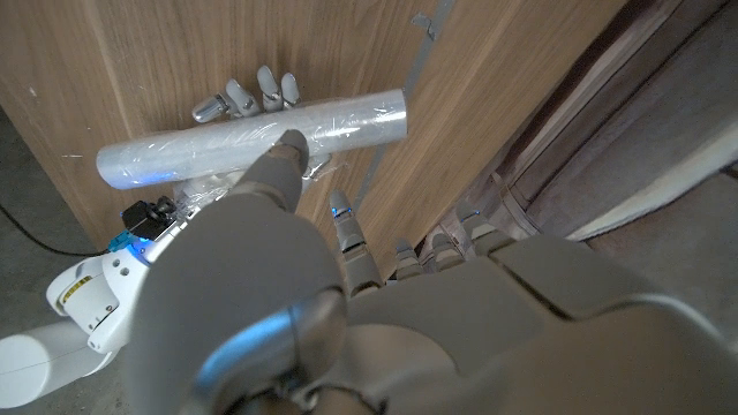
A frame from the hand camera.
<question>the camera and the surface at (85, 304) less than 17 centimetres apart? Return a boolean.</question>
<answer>false</answer>
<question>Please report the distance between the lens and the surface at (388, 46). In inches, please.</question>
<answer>~13.3 inches</answer>
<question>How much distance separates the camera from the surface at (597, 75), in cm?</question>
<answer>~38.6 centimetres</answer>
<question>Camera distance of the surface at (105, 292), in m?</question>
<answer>~0.267 metres</answer>
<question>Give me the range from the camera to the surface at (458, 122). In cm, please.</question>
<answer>~46.2 centimetres</answer>
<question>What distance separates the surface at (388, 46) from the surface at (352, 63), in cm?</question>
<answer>~5.1 centimetres</answer>
